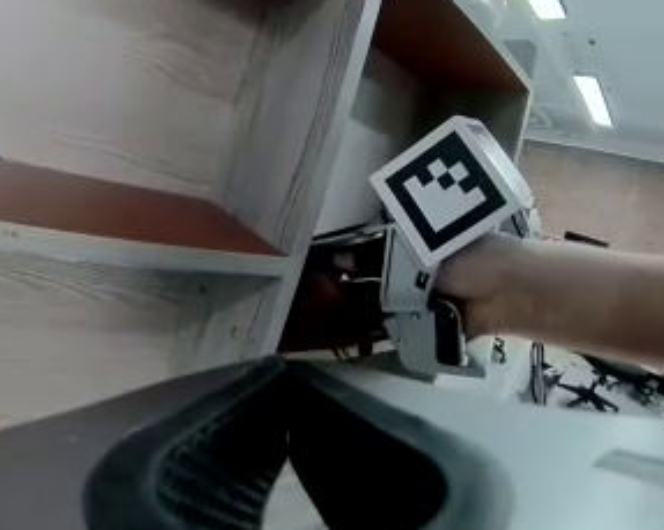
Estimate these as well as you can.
Of point column 70, row 427 and point column 359, row 135, the one nearer the lens is point column 70, row 427.
Between point column 167, row 392 and point column 68, row 47, the one closer to the camera is point column 167, row 392.
The depth of point column 153, row 318 is 30 cm.
The estimated depth of point column 551, row 3 from the camera is 166 cm.
The image puts point column 366, row 420 at a depth of 8 cm.
Point column 366, row 420 and point column 153, row 318 are 27 cm apart.
